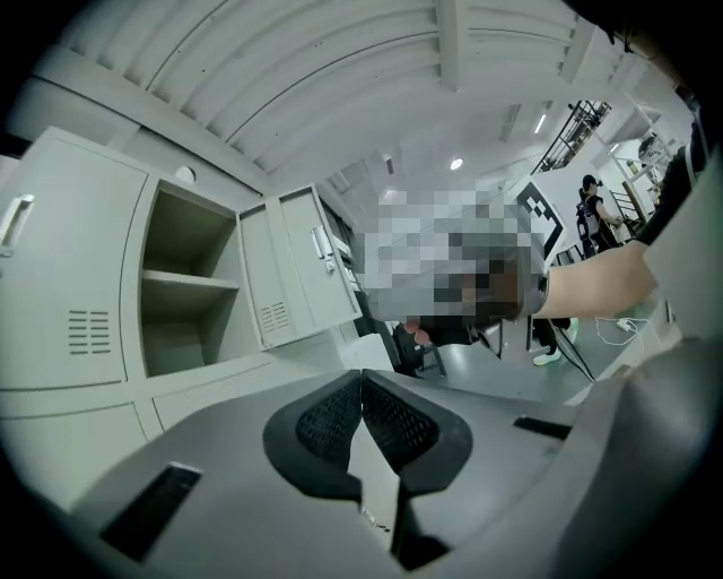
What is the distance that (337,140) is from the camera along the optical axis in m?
1.16

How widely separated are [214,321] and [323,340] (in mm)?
389

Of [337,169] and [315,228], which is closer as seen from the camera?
[315,228]

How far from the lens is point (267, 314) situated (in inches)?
15.37

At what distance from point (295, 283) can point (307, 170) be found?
4.292 ft

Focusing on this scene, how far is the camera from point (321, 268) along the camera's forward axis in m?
0.41

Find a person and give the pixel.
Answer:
(599,209)

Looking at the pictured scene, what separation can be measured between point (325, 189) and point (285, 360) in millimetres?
4413

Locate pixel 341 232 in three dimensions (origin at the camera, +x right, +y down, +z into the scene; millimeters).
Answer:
(-559, -1518, 4945)

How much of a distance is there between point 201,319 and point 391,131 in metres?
1.71

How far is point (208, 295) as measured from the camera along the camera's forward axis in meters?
0.37

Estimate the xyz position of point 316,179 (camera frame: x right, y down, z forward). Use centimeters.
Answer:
(-37.0, -88.5, 130.2)

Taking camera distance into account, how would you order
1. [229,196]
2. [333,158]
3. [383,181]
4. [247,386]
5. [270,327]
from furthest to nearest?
[383,181] > [333,158] > [229,196] > [270,327] > [247,386]

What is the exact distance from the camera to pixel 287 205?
452mm

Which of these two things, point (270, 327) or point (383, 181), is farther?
point (383, 181)

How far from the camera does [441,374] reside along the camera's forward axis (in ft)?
6.73

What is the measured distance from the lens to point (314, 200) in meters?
0.45

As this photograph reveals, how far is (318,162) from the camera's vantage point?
1.24 m
